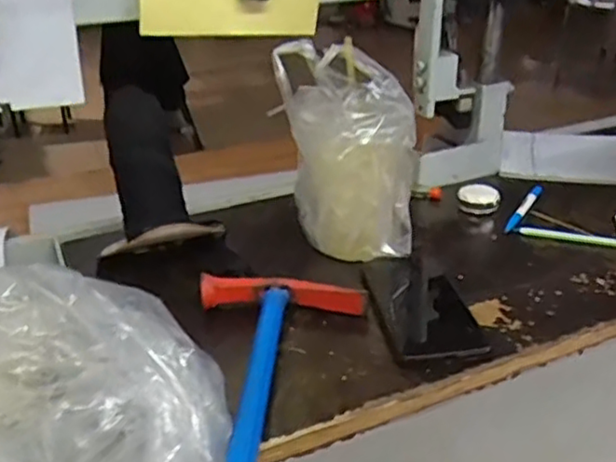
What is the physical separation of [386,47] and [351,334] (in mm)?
449

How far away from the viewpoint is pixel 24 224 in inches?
69.83

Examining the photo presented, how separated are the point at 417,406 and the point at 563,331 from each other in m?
0.160

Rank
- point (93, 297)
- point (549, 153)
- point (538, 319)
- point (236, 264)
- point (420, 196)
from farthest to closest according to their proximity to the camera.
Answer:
1. point (549, 153)
2. point (420, 196)
3. point (236, 264)
4. point (538, 319)
5. point (93, 297)

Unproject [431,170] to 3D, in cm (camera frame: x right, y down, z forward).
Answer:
(16.0, -7.8, 86.1)

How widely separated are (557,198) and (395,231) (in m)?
0.258

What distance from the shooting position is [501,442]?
70.0 centimetres

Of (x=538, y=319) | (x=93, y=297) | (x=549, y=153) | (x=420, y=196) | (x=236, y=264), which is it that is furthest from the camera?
(x=549, y=153)

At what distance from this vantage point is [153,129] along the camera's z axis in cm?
71.8

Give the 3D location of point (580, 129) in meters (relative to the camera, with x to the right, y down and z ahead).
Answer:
(0.424, -0.159, 1.034)

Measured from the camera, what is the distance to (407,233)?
0.666 metres

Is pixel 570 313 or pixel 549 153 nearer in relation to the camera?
pixel 570 313

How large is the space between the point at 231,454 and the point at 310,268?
0.991ft

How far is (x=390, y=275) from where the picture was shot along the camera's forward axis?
0.700 m

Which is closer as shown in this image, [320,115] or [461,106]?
[320,115]

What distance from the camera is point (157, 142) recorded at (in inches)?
28.15

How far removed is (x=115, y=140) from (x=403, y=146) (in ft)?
1.012

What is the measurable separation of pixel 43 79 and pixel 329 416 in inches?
17.79

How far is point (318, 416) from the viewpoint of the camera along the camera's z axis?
477mm

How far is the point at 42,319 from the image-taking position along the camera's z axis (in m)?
0.443

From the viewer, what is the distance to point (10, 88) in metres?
0.672

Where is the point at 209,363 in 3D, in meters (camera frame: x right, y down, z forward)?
(-0.068, 0.092, 0.464)

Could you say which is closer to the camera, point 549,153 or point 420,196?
point 420,196
